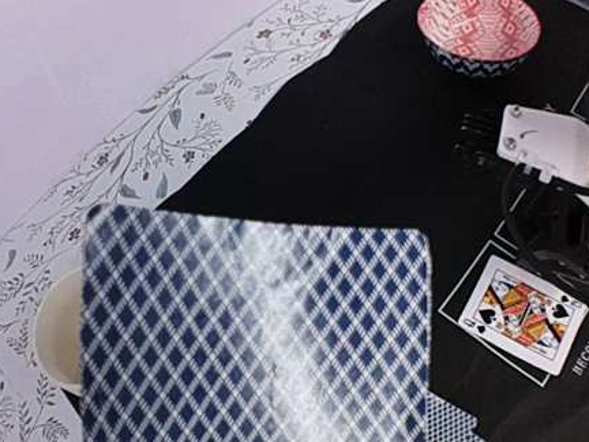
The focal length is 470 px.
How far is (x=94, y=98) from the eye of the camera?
460 mm

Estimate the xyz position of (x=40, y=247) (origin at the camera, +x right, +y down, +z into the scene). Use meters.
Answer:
(-0.268, 0.027, 0.439)

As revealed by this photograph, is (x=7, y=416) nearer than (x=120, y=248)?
No

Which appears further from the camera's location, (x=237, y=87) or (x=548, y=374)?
(x=237, y=87)

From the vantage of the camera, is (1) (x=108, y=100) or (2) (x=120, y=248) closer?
(2) (x=120, y=248)

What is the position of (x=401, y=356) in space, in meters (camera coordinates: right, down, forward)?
(0.020, 0.024, 0.080)

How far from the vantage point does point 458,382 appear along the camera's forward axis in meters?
0.293

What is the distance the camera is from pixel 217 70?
506 millimetres

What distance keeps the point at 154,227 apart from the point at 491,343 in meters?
0.292

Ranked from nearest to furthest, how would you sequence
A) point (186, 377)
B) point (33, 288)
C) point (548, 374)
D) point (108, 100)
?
point (186, 377), point (548, 374), point (33, 288), point (108, 100)

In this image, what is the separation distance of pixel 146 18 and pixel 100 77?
8.0 cm

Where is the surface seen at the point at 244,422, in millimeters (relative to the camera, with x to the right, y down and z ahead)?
(-8, 33, 70)

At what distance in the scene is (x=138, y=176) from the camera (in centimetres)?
45.3

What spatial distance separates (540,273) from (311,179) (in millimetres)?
204

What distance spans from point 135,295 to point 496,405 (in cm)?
28.9

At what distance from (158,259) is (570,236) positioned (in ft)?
0.828

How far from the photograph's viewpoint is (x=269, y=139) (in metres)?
0.432

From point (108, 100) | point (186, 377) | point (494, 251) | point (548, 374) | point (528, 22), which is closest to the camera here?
point (186, 377)

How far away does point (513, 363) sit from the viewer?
29.0 cm

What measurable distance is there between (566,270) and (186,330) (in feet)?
0.978

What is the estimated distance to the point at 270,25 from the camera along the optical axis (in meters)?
0.529

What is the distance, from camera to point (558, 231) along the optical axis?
249 mm

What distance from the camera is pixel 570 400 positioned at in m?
0.267
